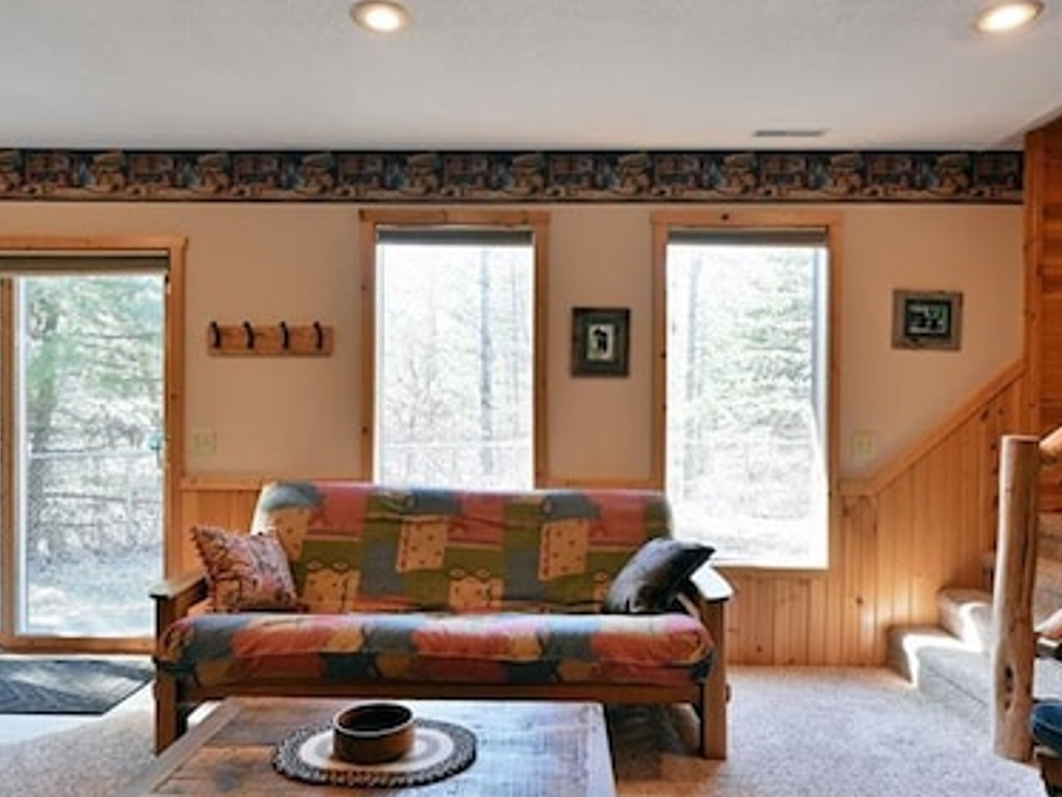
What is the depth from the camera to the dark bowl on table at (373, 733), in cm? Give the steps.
Edge pixels: (332, 733), (414, 733)
Physical span across the view ≈ 19.3 cm
Span in the image = 414 - 332 = 82 px
Focal length ≈ 810 px
Depth = focal length × physical span / span in the image = 810 × 19.3 / 82 = 190.6 cm
